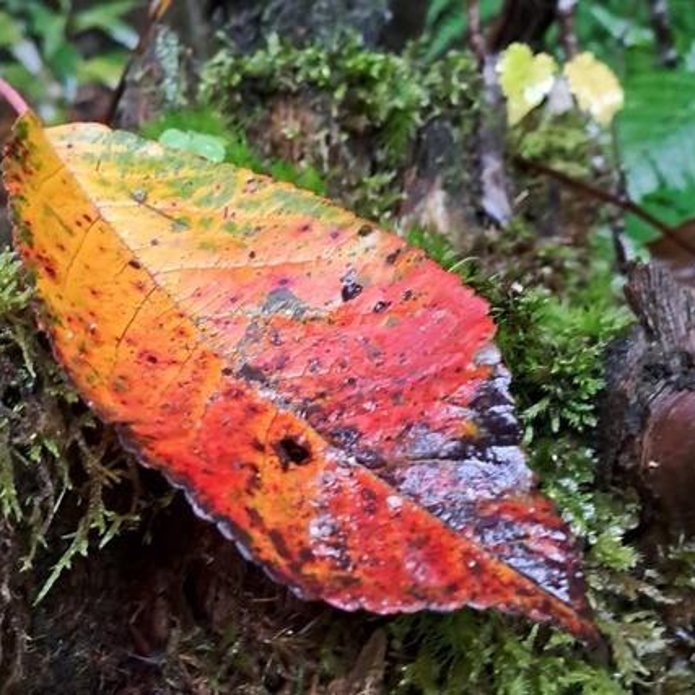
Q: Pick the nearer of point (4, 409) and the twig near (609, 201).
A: Point (4, 409)
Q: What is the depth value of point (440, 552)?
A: 16.9cm
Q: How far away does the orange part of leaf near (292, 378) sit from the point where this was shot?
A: 17.8cm
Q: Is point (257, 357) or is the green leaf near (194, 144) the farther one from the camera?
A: The green leaf near (194, 144)
